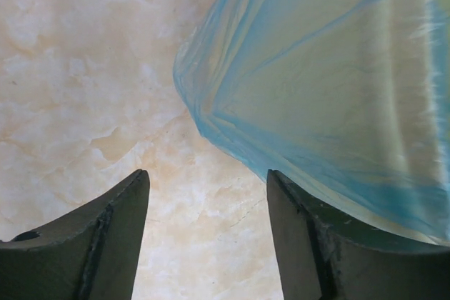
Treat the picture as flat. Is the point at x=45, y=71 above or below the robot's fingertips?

above

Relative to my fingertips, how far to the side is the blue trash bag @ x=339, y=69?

right: 1.7 in

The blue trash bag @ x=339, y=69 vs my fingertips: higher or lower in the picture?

higher

